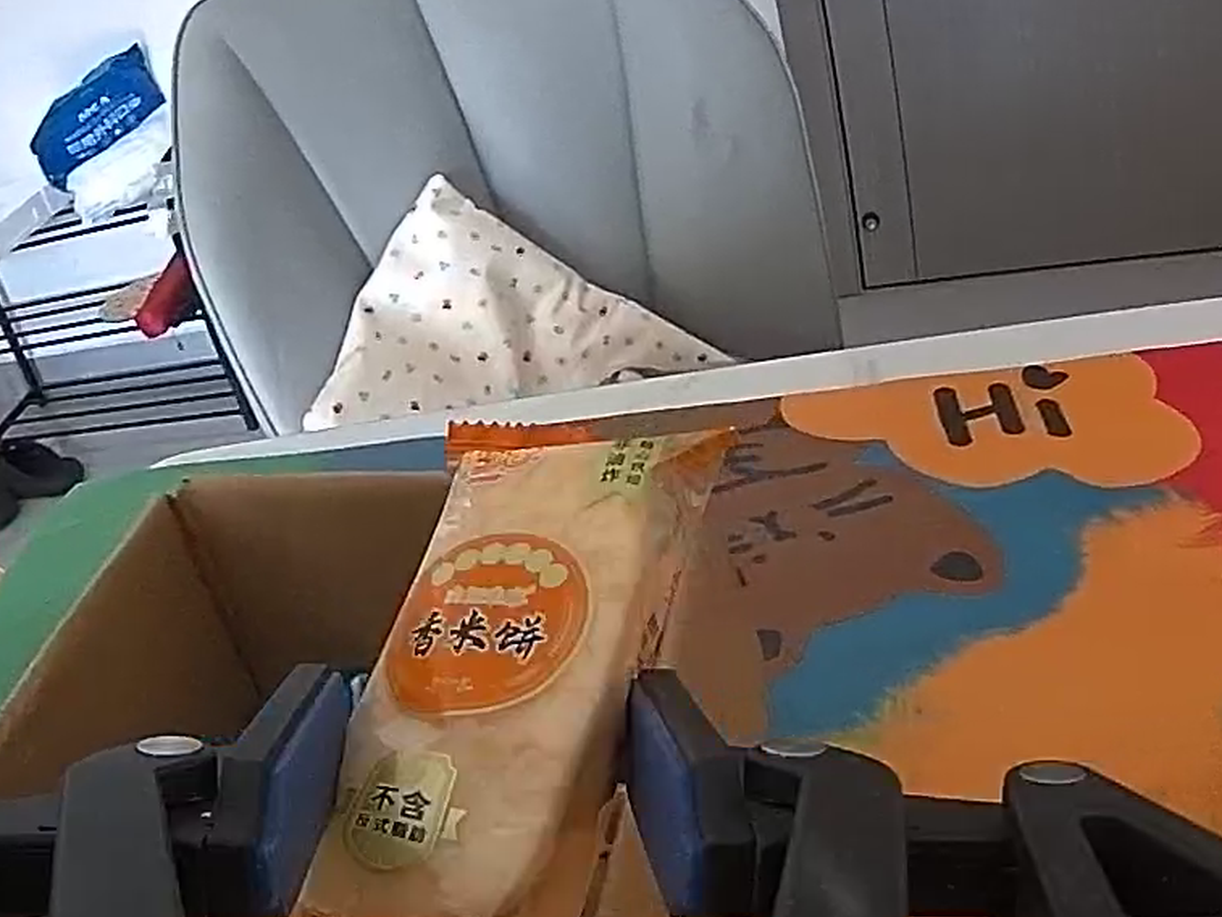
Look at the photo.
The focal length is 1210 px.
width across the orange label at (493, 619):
26 mm
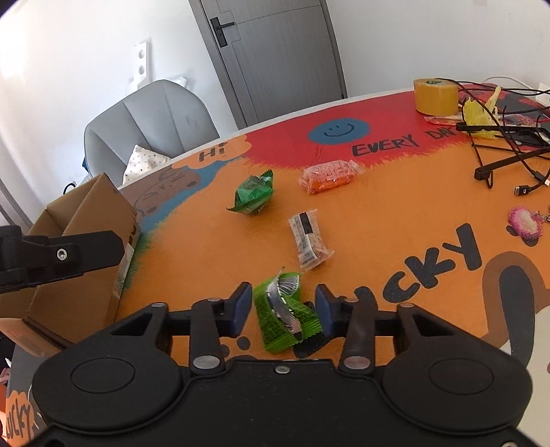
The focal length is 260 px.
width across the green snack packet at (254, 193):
32 mm
